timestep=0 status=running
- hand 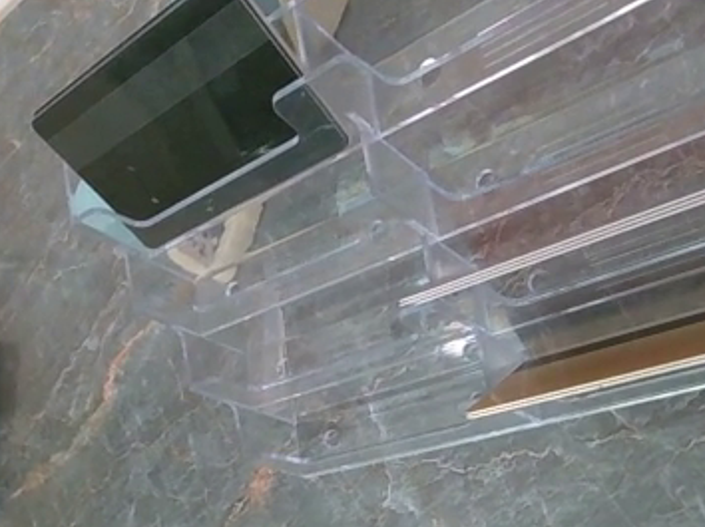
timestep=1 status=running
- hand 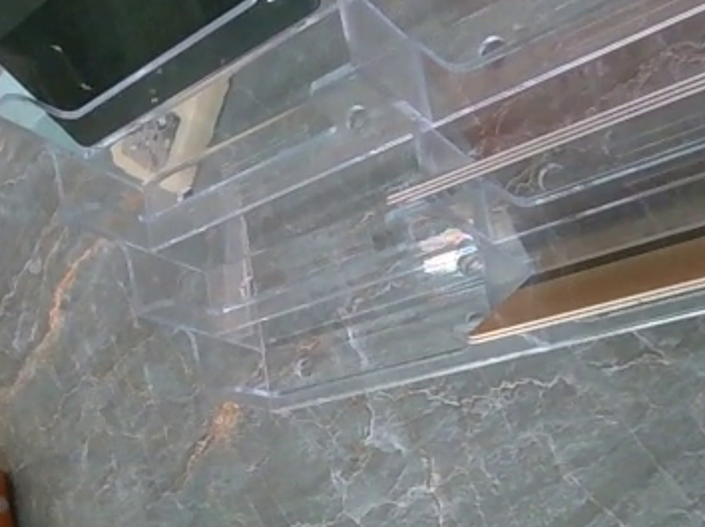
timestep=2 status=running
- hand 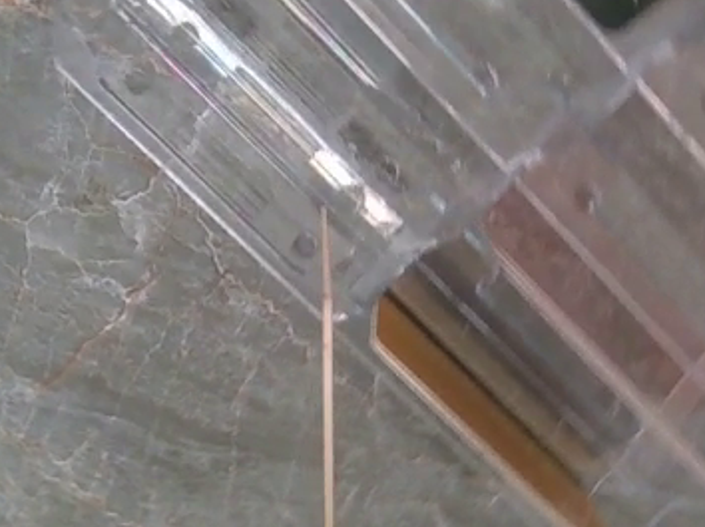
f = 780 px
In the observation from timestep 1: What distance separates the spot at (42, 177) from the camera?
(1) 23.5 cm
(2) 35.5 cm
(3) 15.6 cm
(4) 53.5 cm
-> 2
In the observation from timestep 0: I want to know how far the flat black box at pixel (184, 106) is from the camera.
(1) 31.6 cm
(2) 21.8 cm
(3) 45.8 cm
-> 2
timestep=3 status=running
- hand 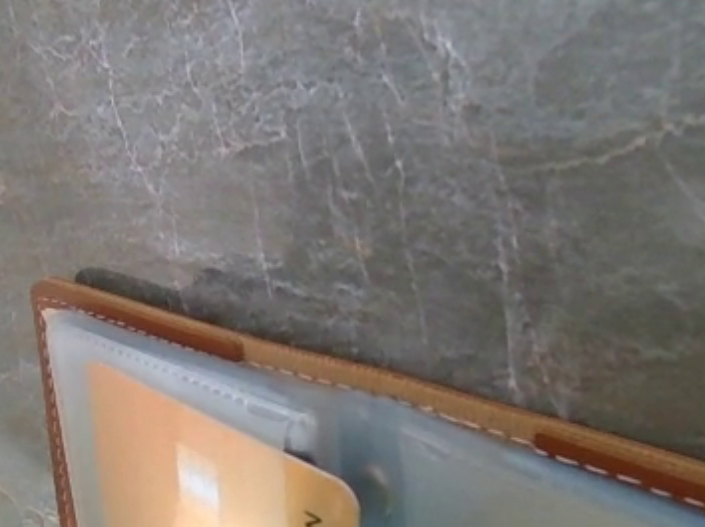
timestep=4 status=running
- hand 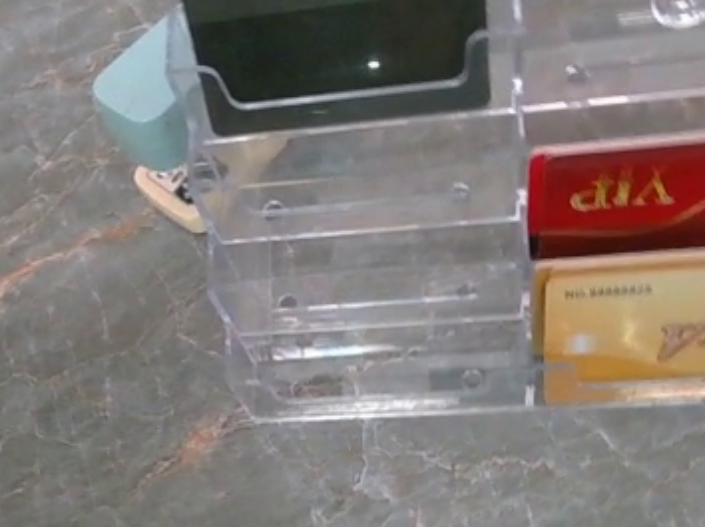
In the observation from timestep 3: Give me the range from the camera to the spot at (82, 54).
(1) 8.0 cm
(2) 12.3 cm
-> 2
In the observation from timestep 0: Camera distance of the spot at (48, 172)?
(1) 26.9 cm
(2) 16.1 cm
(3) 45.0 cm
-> 3
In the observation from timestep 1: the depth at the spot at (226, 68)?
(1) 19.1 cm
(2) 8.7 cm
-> 1
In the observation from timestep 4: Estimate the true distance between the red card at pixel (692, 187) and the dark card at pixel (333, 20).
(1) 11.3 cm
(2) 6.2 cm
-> 1
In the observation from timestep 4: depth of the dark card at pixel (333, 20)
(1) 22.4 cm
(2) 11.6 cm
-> 1
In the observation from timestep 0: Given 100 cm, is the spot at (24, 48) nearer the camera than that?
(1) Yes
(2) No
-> 1
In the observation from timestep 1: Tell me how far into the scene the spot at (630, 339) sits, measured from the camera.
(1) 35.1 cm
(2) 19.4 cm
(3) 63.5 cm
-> 2
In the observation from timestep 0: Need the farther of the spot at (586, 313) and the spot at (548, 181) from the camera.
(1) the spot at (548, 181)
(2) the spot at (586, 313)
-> 2
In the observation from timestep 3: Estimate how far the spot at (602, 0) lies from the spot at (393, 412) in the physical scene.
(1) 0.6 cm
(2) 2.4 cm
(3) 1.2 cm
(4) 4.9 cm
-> 4
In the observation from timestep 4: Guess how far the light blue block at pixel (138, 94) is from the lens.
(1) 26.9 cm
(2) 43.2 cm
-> 1
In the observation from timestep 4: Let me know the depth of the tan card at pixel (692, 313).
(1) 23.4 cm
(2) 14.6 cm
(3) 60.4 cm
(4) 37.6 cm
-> 1
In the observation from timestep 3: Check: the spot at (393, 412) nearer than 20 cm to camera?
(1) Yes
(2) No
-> 1
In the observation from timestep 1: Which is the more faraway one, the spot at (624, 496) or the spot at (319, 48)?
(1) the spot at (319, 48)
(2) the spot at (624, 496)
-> 1
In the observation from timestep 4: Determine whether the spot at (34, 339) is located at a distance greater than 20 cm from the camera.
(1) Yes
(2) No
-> 1
